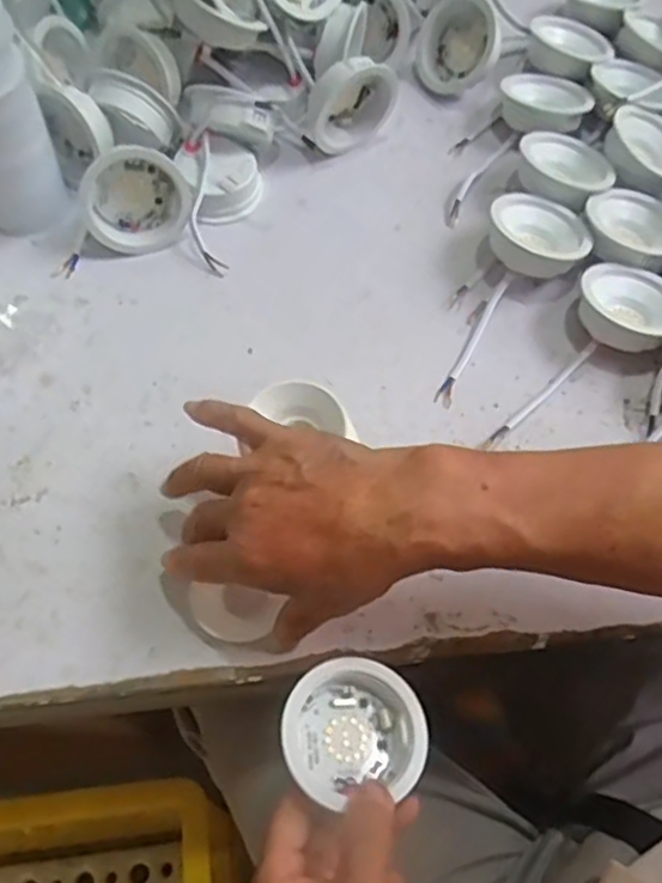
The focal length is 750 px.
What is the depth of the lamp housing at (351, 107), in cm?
55.6
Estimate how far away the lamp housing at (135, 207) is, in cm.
51.1
